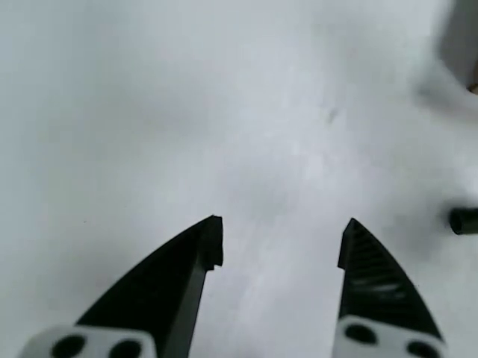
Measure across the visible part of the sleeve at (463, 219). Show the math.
True span ≈ 1.9 cm
Endpoints: (463, 207), (463, 234)
Apparent span = 234 - 207 = 27 px
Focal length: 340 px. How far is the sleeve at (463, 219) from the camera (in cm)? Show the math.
Depth = focal length × true span / apparent span = 340 × 1.9 / 27 = 23.9 cm
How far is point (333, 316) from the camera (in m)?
0.238
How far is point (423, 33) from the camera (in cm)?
25.9
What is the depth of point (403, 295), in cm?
8.8
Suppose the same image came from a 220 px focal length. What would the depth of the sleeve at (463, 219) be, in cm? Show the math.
Depth = focal length × true span / apparent span = 220 × 1.9 / 27 = 15.5 cm
